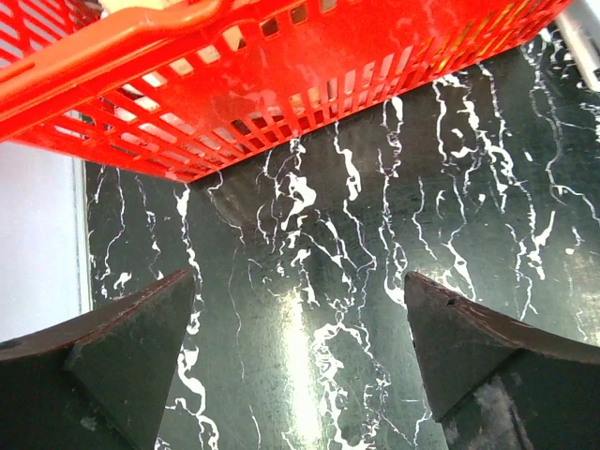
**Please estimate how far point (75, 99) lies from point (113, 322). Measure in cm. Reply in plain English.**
Estimated: 13.7cm.

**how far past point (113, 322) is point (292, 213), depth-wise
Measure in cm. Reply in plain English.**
Something like 28.3cm.

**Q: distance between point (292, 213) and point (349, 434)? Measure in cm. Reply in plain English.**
About 21.7cm.

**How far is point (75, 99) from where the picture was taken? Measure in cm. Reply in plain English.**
That's 17.4cm.

